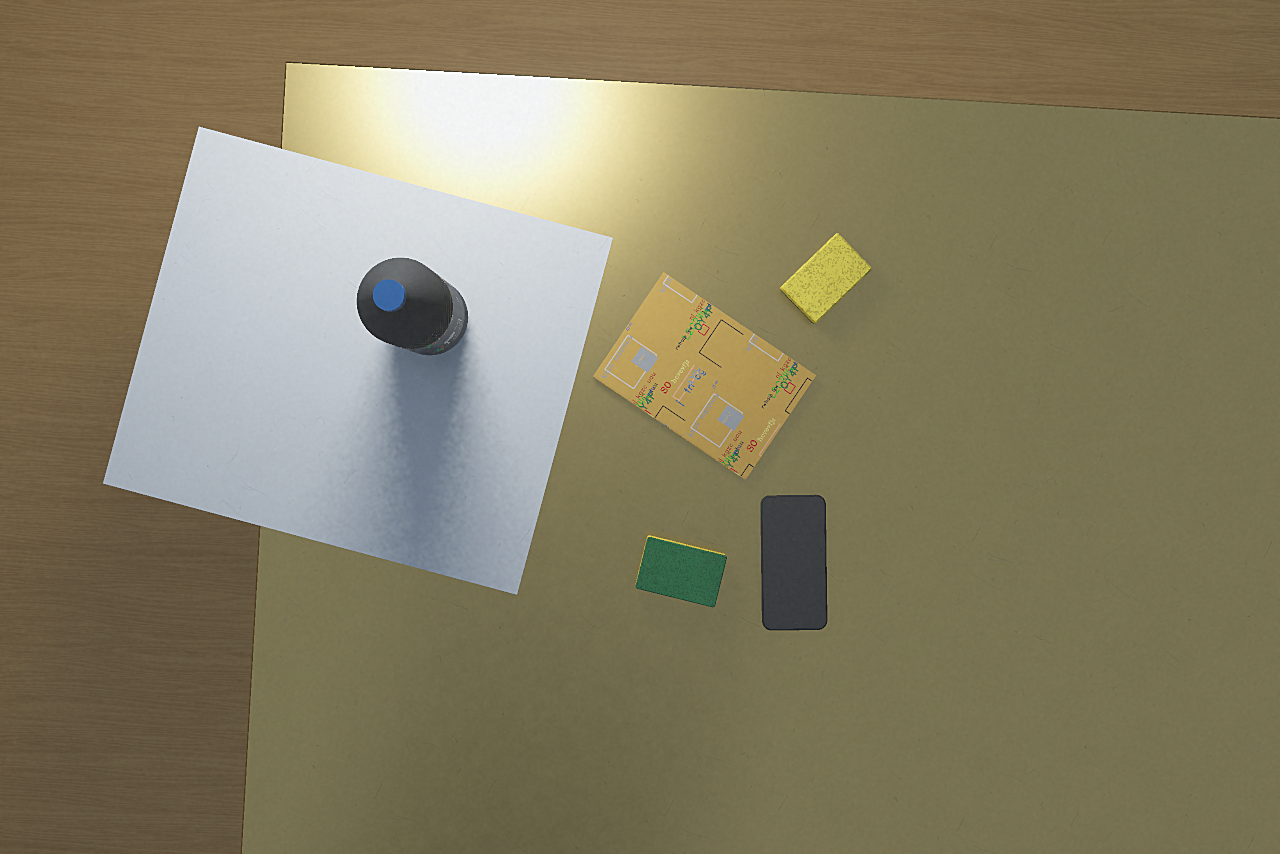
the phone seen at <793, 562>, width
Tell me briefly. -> Best guess: 0.07 m.
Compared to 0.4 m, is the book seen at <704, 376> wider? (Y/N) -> N
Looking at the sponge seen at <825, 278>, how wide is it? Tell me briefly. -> Something like 0.06 m.
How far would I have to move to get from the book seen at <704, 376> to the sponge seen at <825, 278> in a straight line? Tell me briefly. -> Around 0.18 m, point to point.
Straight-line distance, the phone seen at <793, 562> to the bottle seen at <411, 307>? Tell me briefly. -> Looks like 0.55 m.
